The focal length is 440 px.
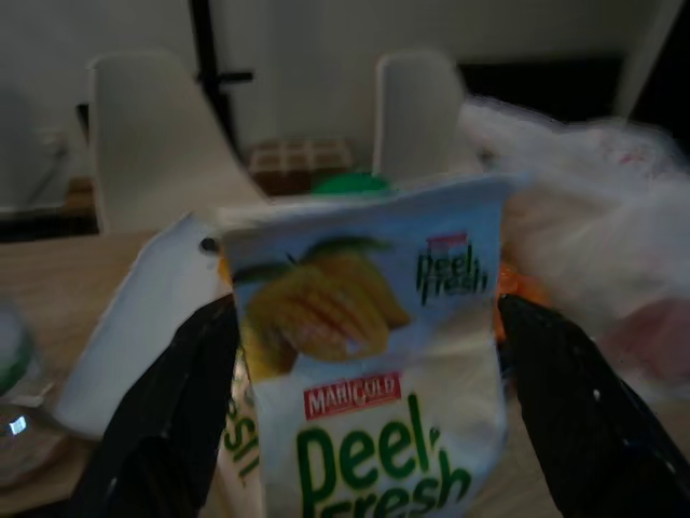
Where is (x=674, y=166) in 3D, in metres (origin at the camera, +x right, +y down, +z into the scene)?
(0.274, -0.076, 0.366)

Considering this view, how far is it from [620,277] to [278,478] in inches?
11.21

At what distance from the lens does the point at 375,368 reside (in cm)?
10.8

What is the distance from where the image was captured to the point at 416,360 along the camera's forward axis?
0.111 m

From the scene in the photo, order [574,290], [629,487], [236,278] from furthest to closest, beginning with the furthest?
[574,290]
[236,278]
[629,487]

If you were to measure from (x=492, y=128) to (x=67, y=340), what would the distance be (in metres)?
0.372

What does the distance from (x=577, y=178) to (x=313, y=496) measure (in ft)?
1.048

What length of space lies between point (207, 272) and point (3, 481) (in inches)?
8.16

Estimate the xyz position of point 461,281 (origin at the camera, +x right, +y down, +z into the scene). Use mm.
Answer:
(28, 6, 108)

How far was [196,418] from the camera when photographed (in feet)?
0.248

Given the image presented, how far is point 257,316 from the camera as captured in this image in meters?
0.099

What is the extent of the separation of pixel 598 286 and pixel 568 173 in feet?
0.301

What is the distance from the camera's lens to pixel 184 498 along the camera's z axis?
2.88 inches

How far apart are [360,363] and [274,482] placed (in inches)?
1.41

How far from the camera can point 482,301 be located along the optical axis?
0.365 ft

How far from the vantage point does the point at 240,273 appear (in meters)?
0.094

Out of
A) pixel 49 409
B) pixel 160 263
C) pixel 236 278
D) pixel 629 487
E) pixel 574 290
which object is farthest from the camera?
pixel 160 263

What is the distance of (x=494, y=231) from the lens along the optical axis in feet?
0.345

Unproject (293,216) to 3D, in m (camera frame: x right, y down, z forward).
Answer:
(-0.012, -0.008, 0.092)

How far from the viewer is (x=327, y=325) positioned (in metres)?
0.103

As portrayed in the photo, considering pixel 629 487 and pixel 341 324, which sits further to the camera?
pixel 341 324

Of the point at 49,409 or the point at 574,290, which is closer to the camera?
the point at 49,409

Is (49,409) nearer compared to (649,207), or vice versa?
(49,409)
